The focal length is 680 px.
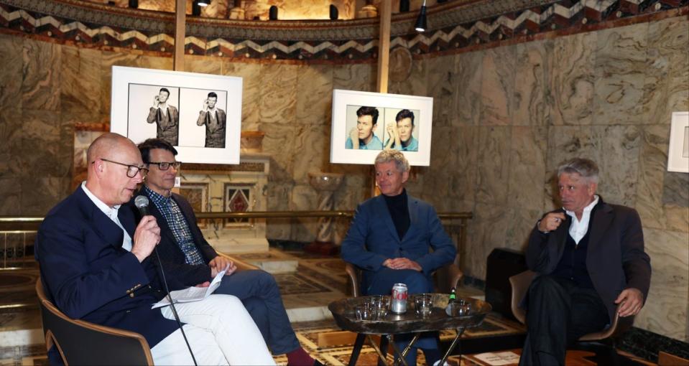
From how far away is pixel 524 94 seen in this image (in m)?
6.89

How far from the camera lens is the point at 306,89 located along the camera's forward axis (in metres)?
9.71

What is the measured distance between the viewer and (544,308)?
4180mm

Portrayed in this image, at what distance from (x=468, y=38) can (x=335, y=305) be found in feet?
15.9

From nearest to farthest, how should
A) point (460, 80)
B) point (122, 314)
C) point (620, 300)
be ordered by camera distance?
1. point (122, 314)
2. point (620, 300)
3. point (460, 80)

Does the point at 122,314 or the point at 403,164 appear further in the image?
the point at 403,164

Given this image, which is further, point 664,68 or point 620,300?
point 664,68

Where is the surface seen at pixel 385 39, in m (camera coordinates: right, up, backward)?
(0.34, 1.19, -5.62)

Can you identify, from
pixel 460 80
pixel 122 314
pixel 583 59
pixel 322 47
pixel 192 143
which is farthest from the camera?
pixel 322 47

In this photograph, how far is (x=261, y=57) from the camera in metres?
9.70

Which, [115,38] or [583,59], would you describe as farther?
[115,38]

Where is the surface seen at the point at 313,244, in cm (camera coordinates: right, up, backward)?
(-43, -85, -935)

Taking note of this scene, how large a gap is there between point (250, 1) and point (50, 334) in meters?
7.80

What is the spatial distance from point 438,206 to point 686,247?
3.46 meters

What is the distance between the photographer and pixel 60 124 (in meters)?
8.62

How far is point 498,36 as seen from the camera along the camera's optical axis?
726 centimetres

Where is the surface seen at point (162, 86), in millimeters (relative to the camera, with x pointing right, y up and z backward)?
(-1309, 693, -4855)

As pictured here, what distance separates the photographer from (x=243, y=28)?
9.61 meters

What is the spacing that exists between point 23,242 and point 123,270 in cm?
241

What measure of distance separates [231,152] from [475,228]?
11.2 ft

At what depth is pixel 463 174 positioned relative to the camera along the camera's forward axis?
25.7ft

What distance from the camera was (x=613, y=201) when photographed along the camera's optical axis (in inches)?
229

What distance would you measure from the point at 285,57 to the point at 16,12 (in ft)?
11.5
